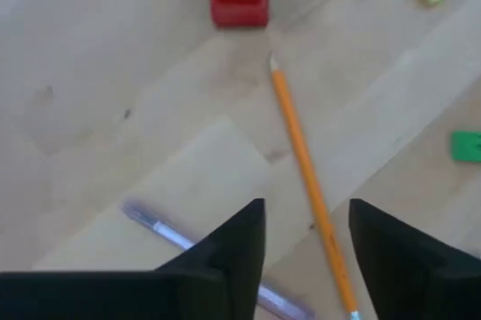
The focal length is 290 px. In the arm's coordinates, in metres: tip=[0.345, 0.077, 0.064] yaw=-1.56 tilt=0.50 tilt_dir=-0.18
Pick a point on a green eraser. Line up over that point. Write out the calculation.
Green eraser: at (477, 147)
Spot straight below the gripper: (287, 209)
Offset right in the picture: about 0.125 m
Offset up in the picture: about 0.041 m
Picture right, in the arm's axes = (cos(yaw), sin(yaw)) = (cos(-1.56), sin(-1.56)) = (0.011, -1.000)
Picture up, in the arm's axes = (-sin(yaw), cos(yaw)) = (1.000, 0.011)
Move = offset right * picture right + offset up * picture up = 0.125 * (0.011, -1.000) + 0.041 * (1.000, 0.011) = (0.042, -0.125) m
New position = tip + move = (0.345, 0.077) + (0.042, -0.125) = (0.387, -0.048) m
Length of the move = sqrt(0.042^2 + (-0.125)^2) = 0.132 m
Lined up before the move (within 0.02 m)? 0.132 >= 0.02, so no
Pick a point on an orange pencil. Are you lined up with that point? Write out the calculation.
Orange pencil: at (279, 80)
Spot straight below the gripper: (287, 209)
Offset right in the picture: about -0.006 m
Offset up in the picture: about 0.084 m
Picture right, in the arm's axes = (cos(yaw), sin(yaw)) = (cos(-1.56), sin(-1.56)) = (0.011, -1.000)
Picture up, in the arm's axes = (-sin(yaw), cos(yaw)) = (1.000, 0.011)
Move = offset right * picture right + offset up * picture up = -0.006 * (0.011, -1.000) + 0.084 * (1.000, 0.011) = (0.084, 0.007) m
New position = tip + move = (0.345, 0.077) + (0.084, 0.007) = (0.429, 0.084) m
Length of the move = sqrt(0.084^2 + 0.007^2) = 0.084 m
Lined up (within 0.02 m)? 0.084 >= 0.02, so no
